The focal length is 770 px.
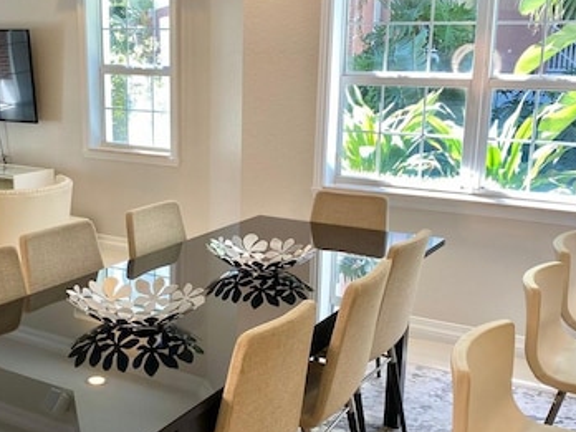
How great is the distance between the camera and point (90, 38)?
19.0 ft

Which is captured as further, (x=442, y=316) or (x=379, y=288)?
(x=442, y=316)

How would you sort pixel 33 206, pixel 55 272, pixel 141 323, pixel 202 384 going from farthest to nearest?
pixel 33 206, pixel 55 272, pixel 141 323, pixel 202 384

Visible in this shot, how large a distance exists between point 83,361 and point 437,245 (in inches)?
70.2

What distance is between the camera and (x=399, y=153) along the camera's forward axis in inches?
174

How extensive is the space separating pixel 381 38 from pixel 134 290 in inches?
94.9

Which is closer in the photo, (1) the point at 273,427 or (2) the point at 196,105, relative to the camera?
(1) the point at 273,427

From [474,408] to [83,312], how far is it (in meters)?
1.19

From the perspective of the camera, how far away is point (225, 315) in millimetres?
2364

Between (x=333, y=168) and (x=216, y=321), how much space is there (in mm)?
2357

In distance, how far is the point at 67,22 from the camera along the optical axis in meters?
5.84

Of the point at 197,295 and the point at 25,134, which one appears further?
the point at 25,134

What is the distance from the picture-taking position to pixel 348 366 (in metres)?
2.34

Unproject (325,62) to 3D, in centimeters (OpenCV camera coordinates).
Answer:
(20, -86, 438)

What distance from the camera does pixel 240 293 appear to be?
2.59m

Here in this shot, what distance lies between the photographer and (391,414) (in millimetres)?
3284

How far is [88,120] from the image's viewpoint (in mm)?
5917

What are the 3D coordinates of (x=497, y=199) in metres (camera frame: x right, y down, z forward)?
(1.08, -0.08, 4.11)

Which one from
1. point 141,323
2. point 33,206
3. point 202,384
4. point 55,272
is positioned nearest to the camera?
point 202,384

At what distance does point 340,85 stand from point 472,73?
2.42ft

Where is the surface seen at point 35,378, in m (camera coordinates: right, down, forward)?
(-0.63, 0.40, 1.86)

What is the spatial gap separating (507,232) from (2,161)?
14.1ft

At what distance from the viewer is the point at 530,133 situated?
4.06m
